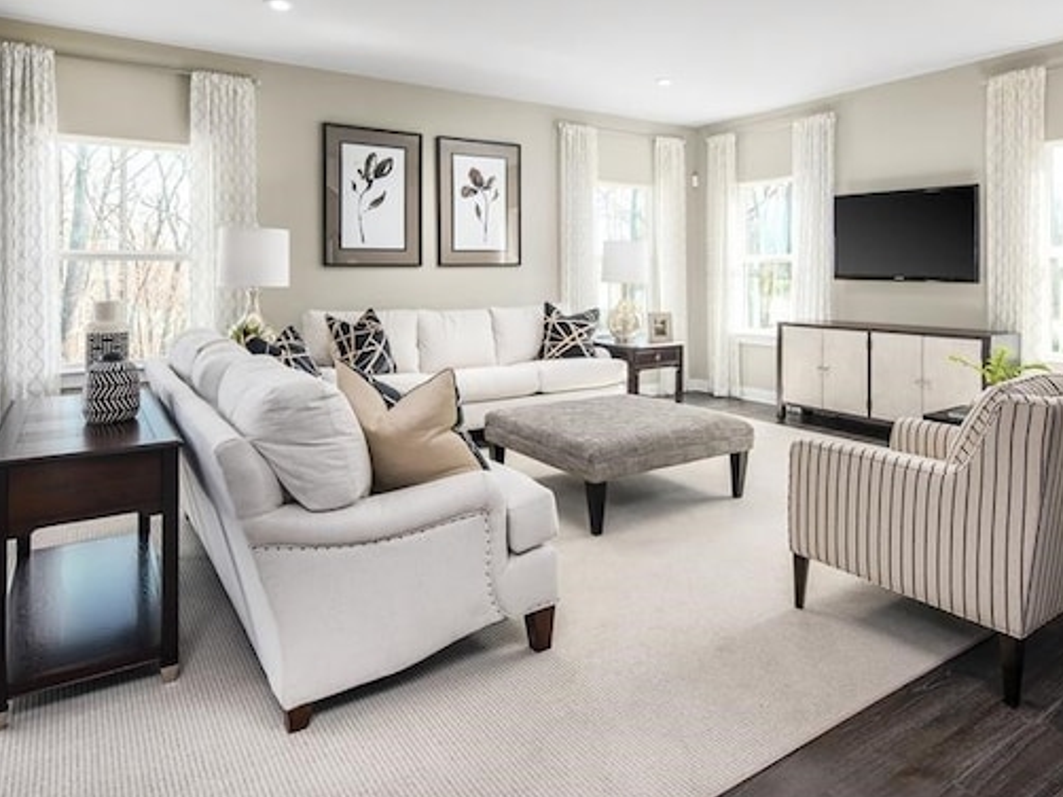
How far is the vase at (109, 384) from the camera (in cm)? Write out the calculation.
Edge pixels: (112, 352), (112, 424)
True span ≈ 22.9 cm
Span in the image = 424 − 352 = 72 px
Focal length ≈ 800 px
Depth = focal length × true span ÷ span in the image = 800 × 22.9 ÷ 72 = 254.4 cm
